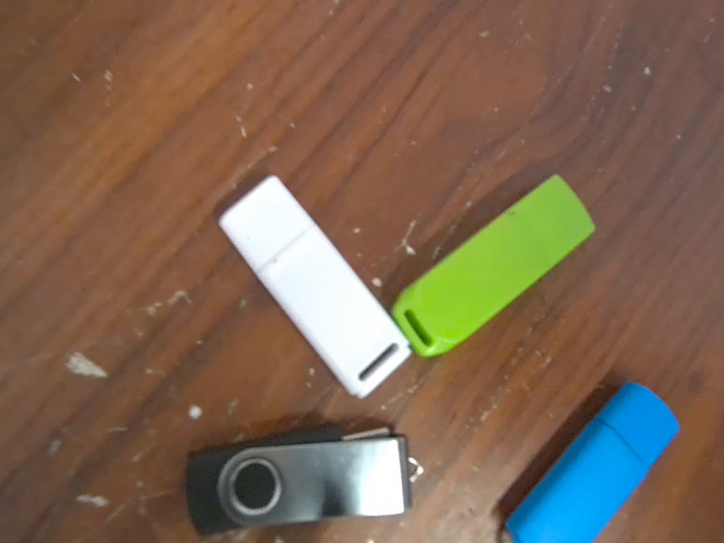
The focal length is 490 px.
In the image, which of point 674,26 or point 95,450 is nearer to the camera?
point 95,450

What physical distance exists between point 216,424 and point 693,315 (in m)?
0.138

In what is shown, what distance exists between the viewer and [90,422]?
0.366 ft

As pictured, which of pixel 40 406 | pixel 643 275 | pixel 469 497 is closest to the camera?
pixel 40 406

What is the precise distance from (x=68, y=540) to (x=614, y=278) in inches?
6.21

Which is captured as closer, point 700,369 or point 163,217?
point 163,217

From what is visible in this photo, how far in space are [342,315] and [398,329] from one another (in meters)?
0.015

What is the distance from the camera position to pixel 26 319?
111 millimetres

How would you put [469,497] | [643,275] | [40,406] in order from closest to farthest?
[40,406] < [469,497] < [643,275]

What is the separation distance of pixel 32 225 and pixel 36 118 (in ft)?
0.086

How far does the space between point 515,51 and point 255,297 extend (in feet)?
0.335

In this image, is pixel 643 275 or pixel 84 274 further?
pixel 643 275

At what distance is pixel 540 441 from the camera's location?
0.141 metres

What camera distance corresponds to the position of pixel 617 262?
0.154 m

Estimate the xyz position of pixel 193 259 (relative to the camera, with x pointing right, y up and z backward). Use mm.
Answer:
(-44, 3, -123)

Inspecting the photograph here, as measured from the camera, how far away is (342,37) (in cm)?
14.1

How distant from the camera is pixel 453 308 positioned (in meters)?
0.130

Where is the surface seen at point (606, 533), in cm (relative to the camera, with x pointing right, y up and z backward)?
(6.4, -6.6, -14.3)

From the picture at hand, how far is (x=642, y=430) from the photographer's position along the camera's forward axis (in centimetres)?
14.0

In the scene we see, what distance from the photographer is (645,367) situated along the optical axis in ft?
0.498

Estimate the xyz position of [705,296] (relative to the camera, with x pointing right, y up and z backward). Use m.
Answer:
(0.098, -0.007, -0.160)

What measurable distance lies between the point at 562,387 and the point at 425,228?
55mm

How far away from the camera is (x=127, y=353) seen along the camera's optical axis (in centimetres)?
11.6
